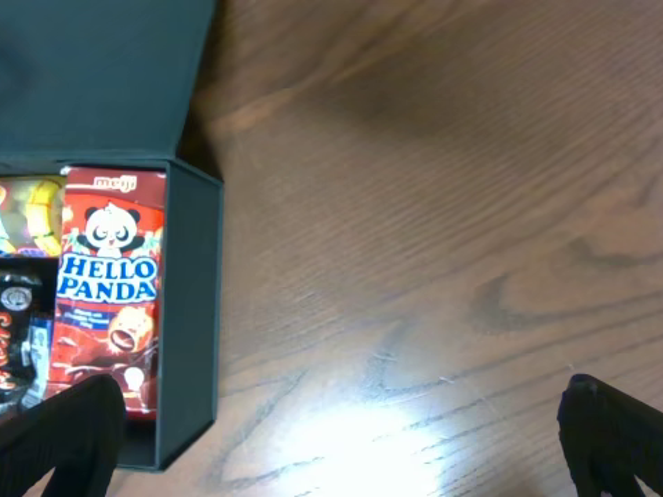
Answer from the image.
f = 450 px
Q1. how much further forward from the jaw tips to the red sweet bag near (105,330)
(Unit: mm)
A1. 144 millimeters

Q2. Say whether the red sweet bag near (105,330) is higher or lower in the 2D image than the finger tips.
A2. higher

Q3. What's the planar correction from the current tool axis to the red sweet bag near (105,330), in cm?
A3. 13.8 centimeters to the left, then 8.2 centimeters down

